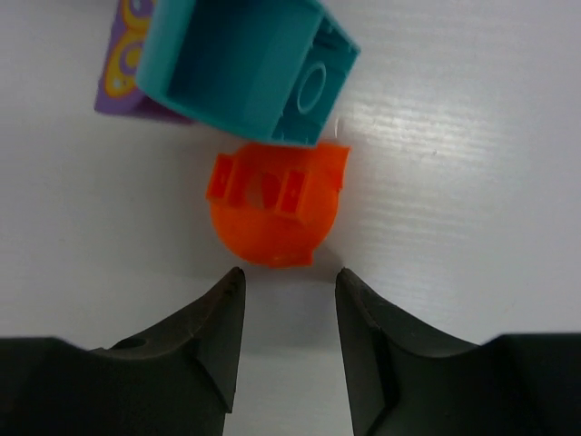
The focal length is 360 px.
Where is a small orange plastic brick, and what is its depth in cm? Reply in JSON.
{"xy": [273, 195], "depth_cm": 11.8}
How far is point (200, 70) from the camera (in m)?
0.08
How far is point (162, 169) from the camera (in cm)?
13.8
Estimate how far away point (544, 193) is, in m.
0.14
